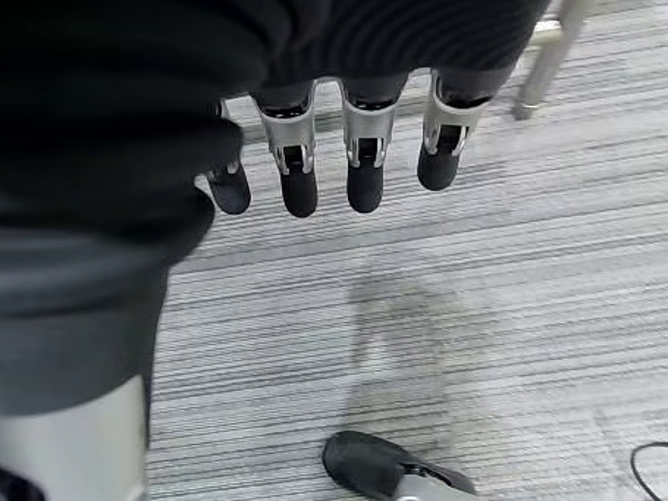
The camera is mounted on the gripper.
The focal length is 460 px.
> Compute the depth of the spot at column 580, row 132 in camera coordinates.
673 mm.
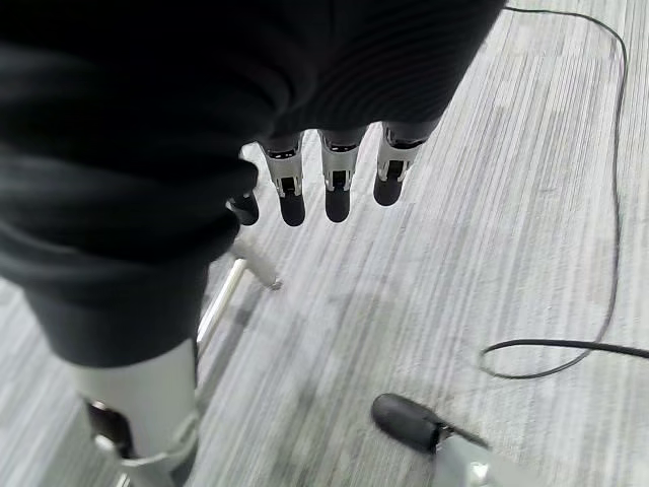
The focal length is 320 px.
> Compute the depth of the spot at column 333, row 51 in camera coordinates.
67 mm.
